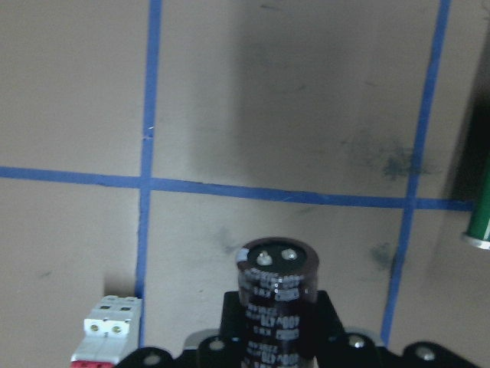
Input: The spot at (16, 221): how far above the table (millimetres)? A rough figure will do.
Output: Approximately 0 millimeters
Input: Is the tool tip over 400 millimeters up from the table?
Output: No
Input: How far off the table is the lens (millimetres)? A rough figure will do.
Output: Approximately 314 millimeters
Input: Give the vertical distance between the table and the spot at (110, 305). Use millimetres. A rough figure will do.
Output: Approximately 18 millimeters
